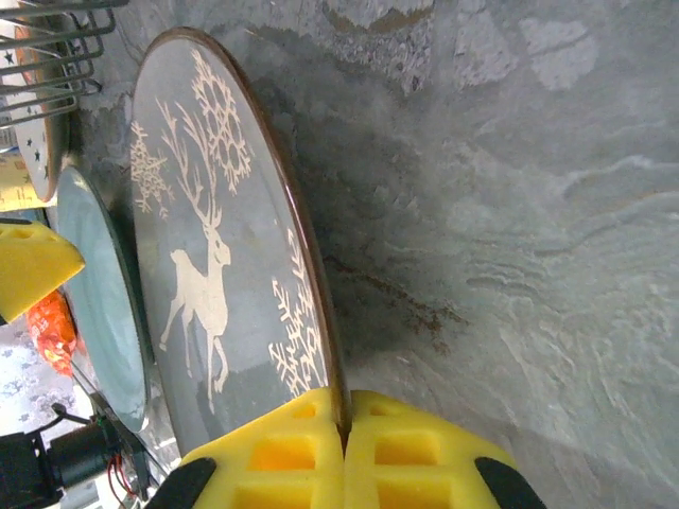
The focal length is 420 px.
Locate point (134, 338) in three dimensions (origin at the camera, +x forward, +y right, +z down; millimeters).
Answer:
(348, -175, 71)

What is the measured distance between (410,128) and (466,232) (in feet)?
0.102

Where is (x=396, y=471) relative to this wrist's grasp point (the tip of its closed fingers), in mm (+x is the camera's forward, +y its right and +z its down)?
(-33, 7, -4)

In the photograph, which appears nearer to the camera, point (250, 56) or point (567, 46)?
point (567, 46)

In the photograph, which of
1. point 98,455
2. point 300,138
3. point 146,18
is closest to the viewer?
point 300,138

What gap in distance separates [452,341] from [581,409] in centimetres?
3.3

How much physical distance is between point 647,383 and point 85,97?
1.291 feet

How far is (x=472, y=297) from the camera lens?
10.4cm

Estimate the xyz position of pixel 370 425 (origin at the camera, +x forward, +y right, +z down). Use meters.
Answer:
(0.074, 0.005, 0.031)

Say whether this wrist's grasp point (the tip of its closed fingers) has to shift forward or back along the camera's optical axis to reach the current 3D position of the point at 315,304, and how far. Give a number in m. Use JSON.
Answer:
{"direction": "back", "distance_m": 0.017}

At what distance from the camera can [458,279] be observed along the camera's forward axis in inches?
4.19

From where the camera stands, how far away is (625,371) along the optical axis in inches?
3.22

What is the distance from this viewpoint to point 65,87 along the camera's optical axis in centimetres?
33.5

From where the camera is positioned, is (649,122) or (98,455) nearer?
(649,122)

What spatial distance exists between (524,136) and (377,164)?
0.043 metres

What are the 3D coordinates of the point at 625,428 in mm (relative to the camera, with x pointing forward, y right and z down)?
(84, 58, 36)

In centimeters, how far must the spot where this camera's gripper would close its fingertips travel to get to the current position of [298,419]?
1.9

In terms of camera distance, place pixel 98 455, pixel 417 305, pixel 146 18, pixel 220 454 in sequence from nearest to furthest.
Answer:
pixel 220 454 < pixel 417 305 < pixel 146 18 < pixel 98 455

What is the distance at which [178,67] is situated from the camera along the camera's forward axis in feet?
0.441

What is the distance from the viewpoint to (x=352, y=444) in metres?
0.067

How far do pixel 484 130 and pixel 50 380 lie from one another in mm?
865

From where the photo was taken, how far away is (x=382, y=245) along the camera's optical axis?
12.4 centimetres

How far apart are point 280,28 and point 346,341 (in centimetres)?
10.9

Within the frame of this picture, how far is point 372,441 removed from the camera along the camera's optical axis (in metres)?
0.069

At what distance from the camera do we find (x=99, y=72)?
0.947 ft

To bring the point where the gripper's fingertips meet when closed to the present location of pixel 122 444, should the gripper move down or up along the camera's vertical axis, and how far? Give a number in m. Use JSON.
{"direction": "down", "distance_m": 0.179}

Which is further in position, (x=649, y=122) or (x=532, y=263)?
(x=532, y=263)
